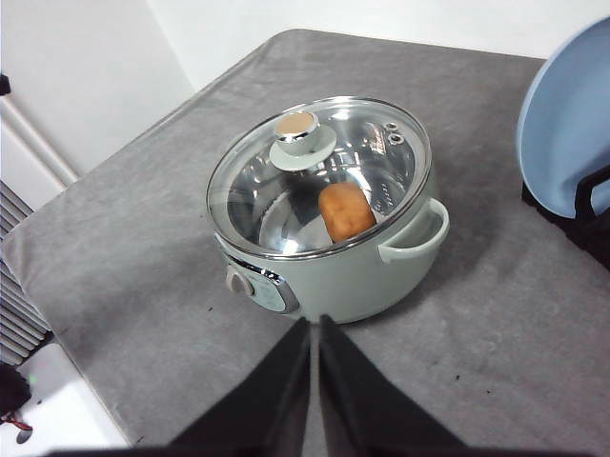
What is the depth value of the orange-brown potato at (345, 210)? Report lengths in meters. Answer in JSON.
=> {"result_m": 0.448}
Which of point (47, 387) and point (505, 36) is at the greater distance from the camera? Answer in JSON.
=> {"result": "point (505, 36)"}
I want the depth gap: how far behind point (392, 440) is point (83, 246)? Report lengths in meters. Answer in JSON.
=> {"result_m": 0.627}
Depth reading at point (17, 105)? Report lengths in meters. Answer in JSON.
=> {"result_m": 1.275}
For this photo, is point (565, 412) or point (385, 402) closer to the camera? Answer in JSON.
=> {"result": "point (385, 402)"}
